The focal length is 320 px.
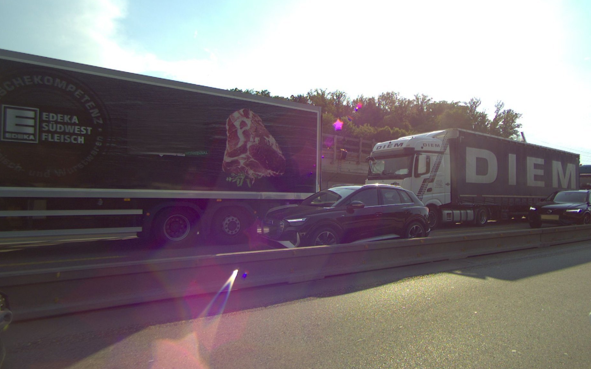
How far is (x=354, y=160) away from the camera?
68.3 feet

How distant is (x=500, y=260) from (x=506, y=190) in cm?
1081

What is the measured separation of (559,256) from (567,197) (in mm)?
8824

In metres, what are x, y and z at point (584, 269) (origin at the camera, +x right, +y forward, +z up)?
(5.54, 6.01, -1.57)

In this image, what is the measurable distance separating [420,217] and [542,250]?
9.77 ft

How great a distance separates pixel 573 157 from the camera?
20.1 metres

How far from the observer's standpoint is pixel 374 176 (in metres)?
13.2

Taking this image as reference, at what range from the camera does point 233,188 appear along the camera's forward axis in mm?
8141

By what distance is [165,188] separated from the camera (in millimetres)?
7366

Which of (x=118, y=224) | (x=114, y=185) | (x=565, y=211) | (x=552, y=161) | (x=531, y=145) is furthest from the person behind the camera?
(x=552, y=161)

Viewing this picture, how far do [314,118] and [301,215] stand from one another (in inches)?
150

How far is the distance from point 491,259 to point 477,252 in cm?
66

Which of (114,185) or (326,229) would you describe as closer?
(326,229)

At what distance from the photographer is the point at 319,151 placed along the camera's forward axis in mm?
9385

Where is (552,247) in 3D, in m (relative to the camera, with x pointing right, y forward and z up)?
(6.88, 8.40, -1.63)

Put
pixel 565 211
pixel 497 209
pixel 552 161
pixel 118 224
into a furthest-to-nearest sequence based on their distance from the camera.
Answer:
pixel 552 161 → pixel 497 209 → pixel 565 211 → pixel 118 224

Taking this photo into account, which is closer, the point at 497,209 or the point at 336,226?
the point at 336,226

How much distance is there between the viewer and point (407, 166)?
11991 millimetres

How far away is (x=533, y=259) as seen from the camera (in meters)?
6.72

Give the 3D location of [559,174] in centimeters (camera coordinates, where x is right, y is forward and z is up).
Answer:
(1591, 1894, 59)

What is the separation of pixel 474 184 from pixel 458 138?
2.29 metres

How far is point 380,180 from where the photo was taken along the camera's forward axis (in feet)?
41.9

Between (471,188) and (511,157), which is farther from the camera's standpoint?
(511,157)
